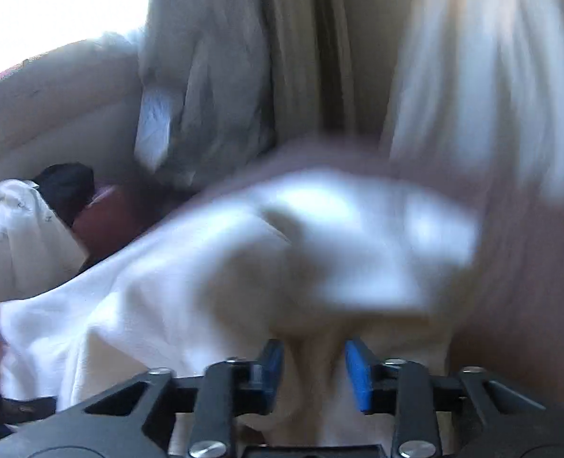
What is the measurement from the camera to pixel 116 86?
73.3 centimetres

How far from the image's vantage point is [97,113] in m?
0.711

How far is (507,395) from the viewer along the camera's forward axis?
0.067 metres

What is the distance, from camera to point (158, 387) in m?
0.079

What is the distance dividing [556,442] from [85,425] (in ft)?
0.310

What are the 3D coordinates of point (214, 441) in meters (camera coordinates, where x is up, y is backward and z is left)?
(-0.039, -0.057, 0.014)

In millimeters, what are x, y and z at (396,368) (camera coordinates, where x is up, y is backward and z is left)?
(-38, -89, -31)

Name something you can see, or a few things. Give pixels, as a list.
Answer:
- pale curtain [552,57]

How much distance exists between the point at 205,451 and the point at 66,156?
794 mm

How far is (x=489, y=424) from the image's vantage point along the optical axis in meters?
0.054

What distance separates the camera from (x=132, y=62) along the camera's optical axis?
0.750m

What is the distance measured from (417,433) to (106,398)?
7.2cm

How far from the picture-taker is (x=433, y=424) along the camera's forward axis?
5.9 cm

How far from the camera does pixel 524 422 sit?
5.2 centimetres
